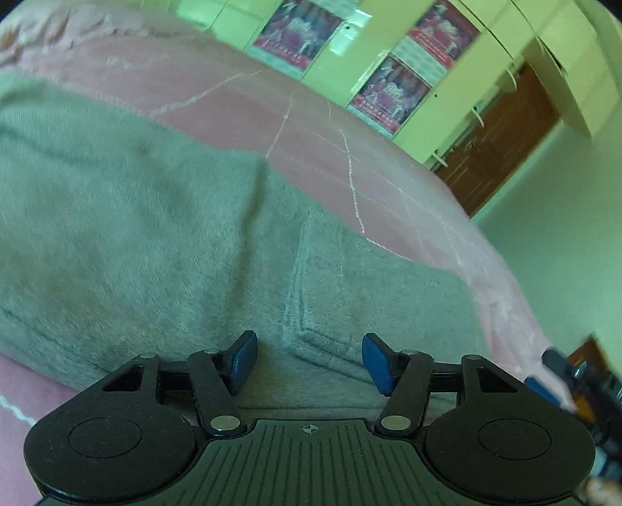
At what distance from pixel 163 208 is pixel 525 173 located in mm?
3452

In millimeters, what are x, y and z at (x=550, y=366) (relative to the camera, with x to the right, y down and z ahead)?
(221, 88, 193)

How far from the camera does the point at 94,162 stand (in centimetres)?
14.1

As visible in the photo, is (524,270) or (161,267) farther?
(524,270)

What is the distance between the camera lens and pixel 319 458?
0.175 feet

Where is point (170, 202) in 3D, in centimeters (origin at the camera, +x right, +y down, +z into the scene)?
(-9.0, -4.4, 16.6)

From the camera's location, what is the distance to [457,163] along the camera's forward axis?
2.405 metres

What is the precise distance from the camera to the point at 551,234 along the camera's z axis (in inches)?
79.00

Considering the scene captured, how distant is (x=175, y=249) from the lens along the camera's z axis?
14.7 centimetres

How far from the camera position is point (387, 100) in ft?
5.524

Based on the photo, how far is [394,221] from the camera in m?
0.442

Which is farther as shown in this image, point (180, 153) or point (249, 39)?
point (249, 39)

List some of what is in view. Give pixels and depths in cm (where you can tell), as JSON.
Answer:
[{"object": "stitched pocket", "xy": [323, 273]}, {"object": "brown door", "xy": [502, 140], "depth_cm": 222.1}, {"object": "pink bed cover", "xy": [241, 105], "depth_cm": 41.5}]

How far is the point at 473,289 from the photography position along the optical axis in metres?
0.470

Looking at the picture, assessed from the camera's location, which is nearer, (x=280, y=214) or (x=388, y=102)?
(x=280, y=214)

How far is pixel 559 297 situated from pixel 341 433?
8.856ft

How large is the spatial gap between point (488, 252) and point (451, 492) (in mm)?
976

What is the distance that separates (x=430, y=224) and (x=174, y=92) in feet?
1.759
